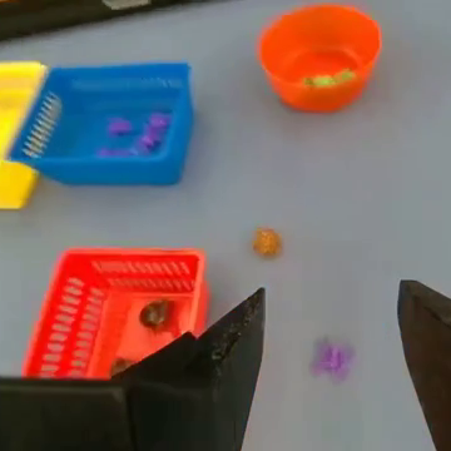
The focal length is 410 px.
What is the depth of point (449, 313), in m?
0.081
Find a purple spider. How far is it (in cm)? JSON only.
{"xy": [333, 358], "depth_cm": 29.8}
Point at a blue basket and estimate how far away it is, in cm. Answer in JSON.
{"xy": [90, 95], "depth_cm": 42.1}
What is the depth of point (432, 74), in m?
0.411
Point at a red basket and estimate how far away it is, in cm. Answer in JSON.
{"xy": [90, 332], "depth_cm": 32.1}
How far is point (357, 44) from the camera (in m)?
0.421
